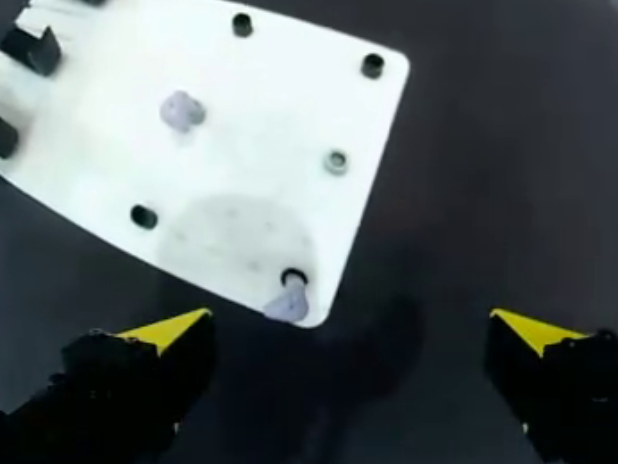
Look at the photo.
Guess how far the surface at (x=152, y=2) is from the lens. around 20.0 centimeters
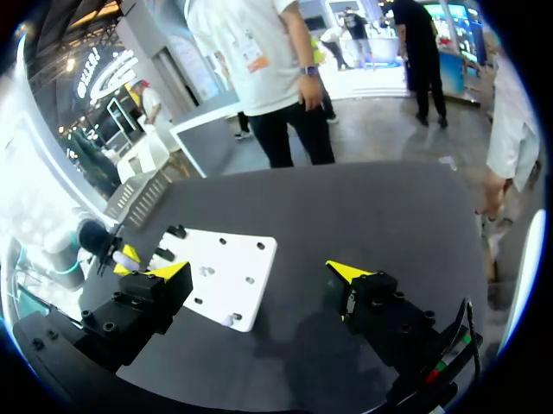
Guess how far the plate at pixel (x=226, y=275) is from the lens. around 28.4 centimeters
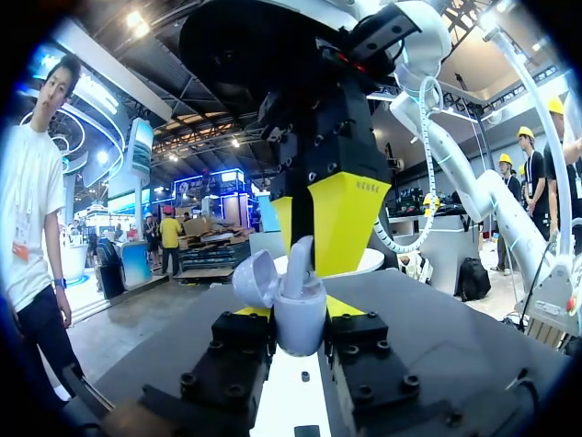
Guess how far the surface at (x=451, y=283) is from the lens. around 135.6 centimeters
